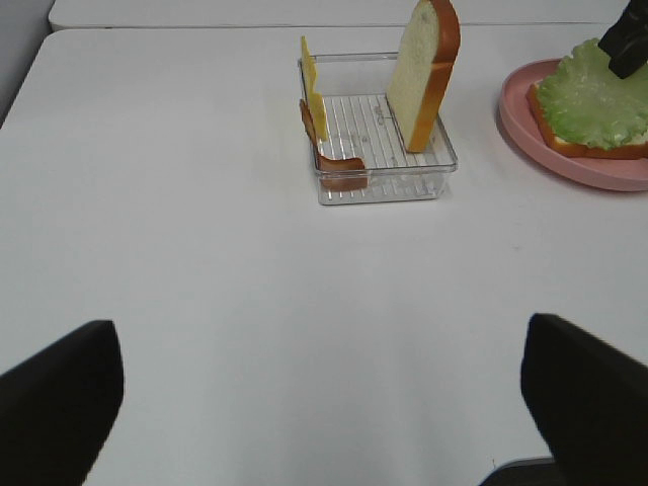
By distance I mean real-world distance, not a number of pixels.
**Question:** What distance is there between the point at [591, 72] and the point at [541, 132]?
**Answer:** roughly 3.1 in

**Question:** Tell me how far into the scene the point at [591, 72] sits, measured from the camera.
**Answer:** roughly 21.0 in

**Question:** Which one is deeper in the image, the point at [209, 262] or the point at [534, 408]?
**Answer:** the point at [209, 262]

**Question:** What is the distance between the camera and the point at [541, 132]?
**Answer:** roughly 21.6 in

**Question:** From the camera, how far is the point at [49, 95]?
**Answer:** roughly 22.4 in

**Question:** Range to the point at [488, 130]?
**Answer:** roughly 22.4 in

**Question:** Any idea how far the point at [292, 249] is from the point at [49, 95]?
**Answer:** roughly 13.8 in

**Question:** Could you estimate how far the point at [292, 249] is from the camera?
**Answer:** roughly 17.5 in

